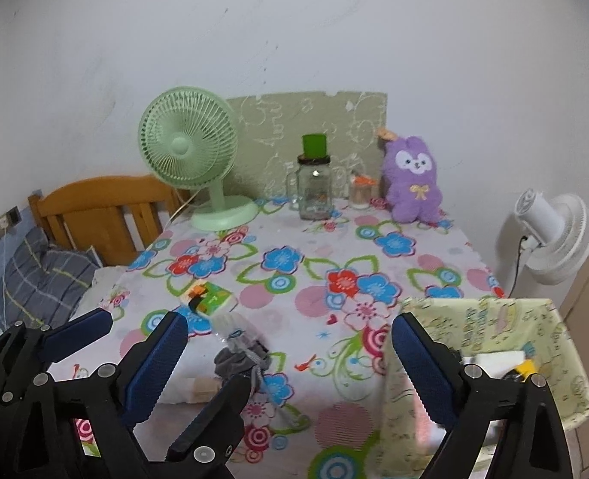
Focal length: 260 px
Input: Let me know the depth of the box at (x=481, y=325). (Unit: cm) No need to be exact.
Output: 22
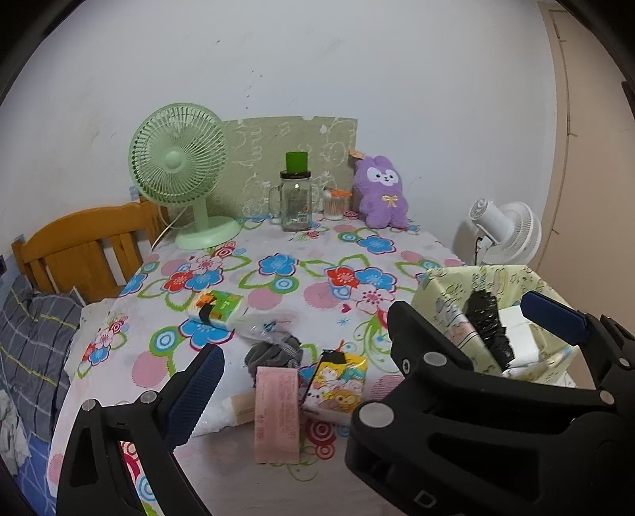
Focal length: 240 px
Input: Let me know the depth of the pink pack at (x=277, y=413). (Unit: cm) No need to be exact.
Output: 19
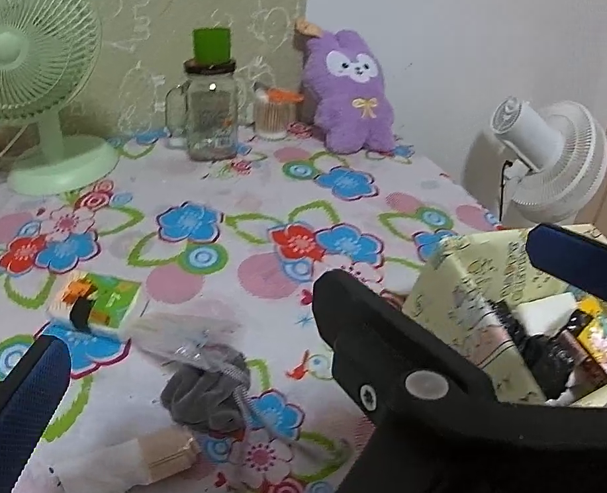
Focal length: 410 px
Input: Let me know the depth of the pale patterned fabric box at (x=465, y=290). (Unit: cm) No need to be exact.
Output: 24
